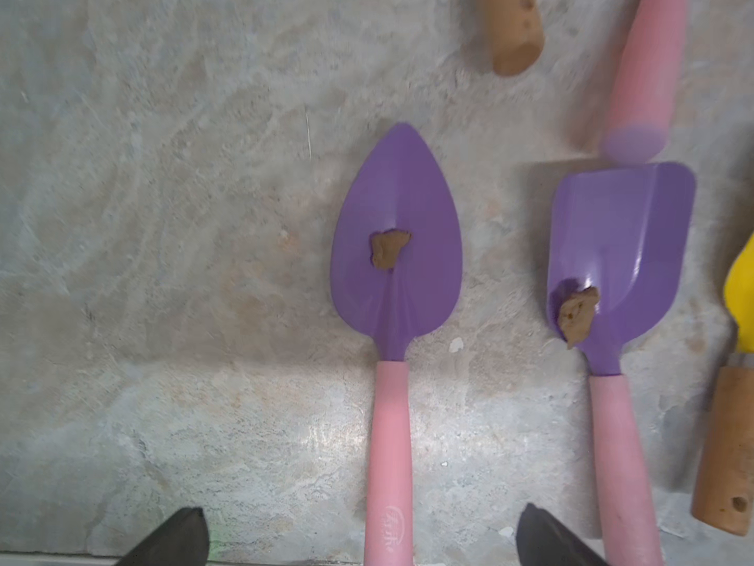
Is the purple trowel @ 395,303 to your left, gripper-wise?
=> nope
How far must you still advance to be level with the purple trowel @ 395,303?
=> 11.1 cm
